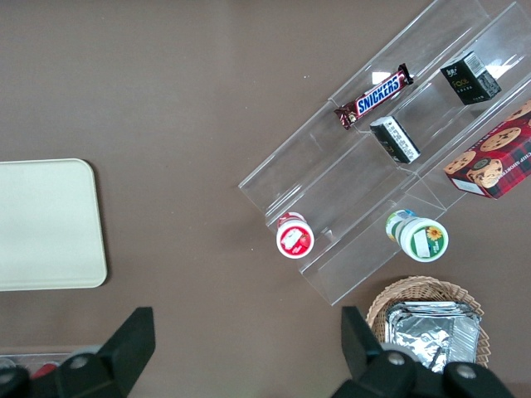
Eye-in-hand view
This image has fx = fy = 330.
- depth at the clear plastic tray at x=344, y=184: 625 millimeters
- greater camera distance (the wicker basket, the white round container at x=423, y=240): the wicker basket
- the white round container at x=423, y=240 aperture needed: 46 millimeters
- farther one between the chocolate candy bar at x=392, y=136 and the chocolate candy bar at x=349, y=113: the chocolate candy bar at x=349, y=113
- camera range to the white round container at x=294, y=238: 443 millimeters
